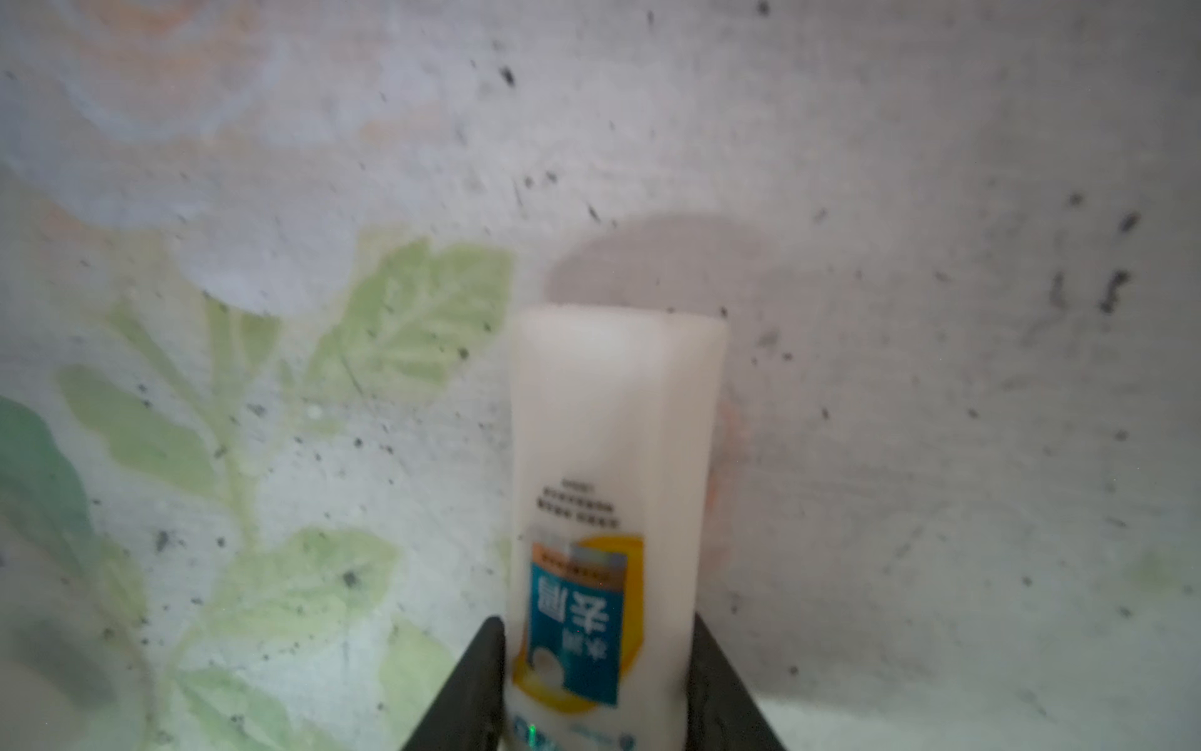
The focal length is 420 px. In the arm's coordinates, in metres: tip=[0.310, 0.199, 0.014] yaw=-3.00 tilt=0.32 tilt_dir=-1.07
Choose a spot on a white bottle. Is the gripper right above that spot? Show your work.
White bottle: pixel (577, 624)
Going straight down, the gripper lands at: (591, 632)
Gap right in the image ~ -0.001 m
Gap up in the image ~ 0.017 m
Image right, in the arm's axes = (cos(yaw), sin(yaw)) = (cos(-3.00), sin(-3.00)) = (-0.990, -0.141)
Image up, in the arm's axes = (-sin(yaw), cos(yaw)) = (0.141, -0.990)
Move = gap right * image right + gap up * image up = -0.001 * (-0.990, -0.141) + 0.017 * (0.141, -0.990) = (0.003, -0.017) m
Target = tip + move = (0.310, 0.199) + (0.003, -0.017) = (0.313, 0.182) m
Distance to move = sqrt(0.003**2 + (-0.017)**2) = 0.017 m
Lined up (within 0.02 m)? 0.017 < 0.02, so yes
